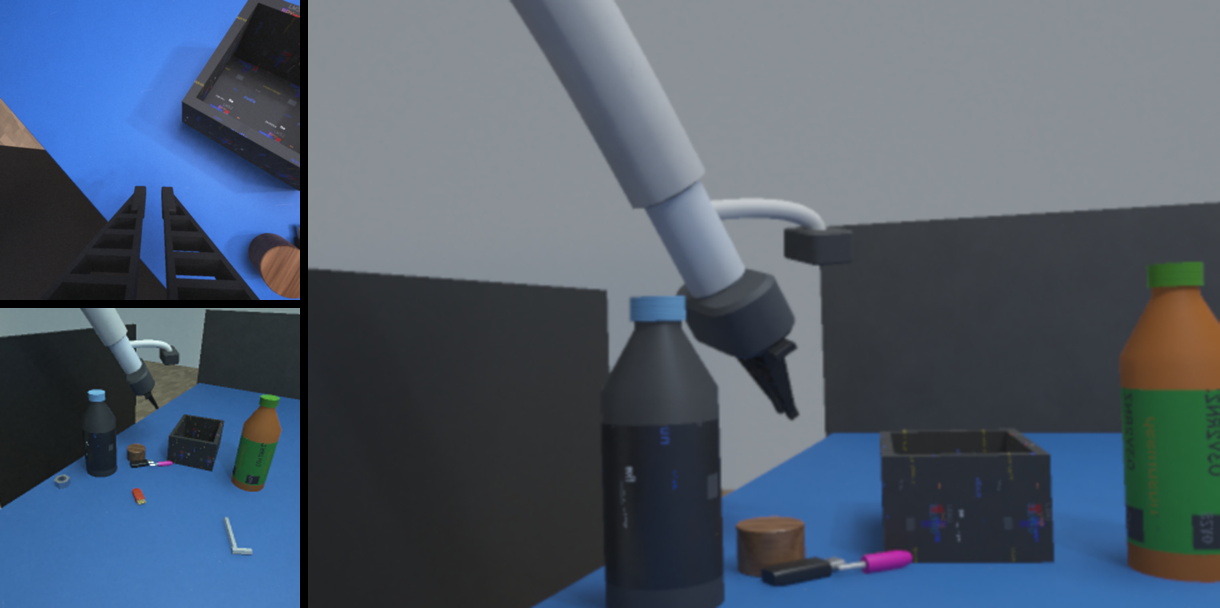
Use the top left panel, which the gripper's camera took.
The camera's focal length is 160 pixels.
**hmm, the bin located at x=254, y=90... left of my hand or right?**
right

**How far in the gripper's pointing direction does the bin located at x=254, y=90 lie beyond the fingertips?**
4.1 in

